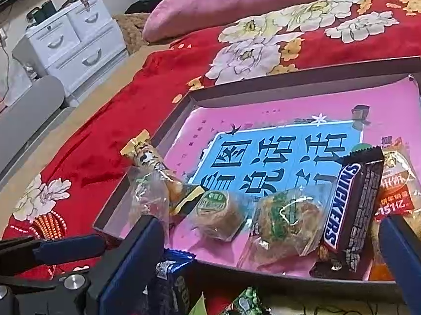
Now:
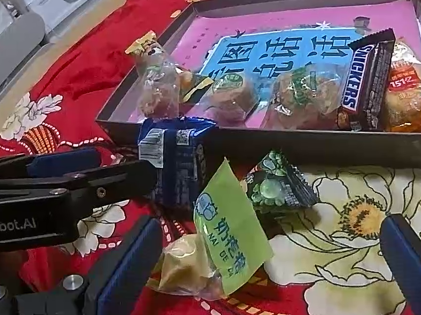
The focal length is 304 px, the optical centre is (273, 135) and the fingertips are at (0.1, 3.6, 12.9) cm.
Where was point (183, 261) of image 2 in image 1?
out of view
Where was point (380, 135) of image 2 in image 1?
[357, 284]
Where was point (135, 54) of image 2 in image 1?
[129, 157]
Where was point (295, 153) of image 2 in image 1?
[275, 285]
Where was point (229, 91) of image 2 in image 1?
[212, 215]
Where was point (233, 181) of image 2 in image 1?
out of view
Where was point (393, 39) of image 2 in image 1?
[381, 157]
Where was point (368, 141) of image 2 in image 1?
[345, 287]
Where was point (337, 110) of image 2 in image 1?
[318, 244]
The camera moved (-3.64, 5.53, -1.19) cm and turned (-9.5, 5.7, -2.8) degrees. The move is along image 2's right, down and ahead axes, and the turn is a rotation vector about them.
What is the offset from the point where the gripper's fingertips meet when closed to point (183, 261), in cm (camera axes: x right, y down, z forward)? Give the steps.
Match in image 1: out of view, so can't triangulate
Estimated depth ~ 15.3 cm
Right of the camera ~ -5.0 cm
Down from the camera ~ 7.0 cm
Offset = (right, down, depth) - fingertips = (-5.0, 7.0, 15.3) - (0.1, 3.6, 12.9) = (-5.1, 3.4, 2.4) cm
Is that point where the fingertips would close? no
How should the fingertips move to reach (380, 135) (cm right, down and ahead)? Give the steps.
Match in image 1: (357, 284)
Lens distortion: too large to triangulate
Estimated depth ~ 16.9 cm
Right of the camera ~ 6.2 cm
Down from the camera ~ 0.0 cm
Offset = (right, down, depth) - fingertips = (6.2, 0.0, 16.9) - (0.1, 3.6, 12.9) = (6.1, -3.6, 4.0) cm
Is that point where the fingertips would close? no
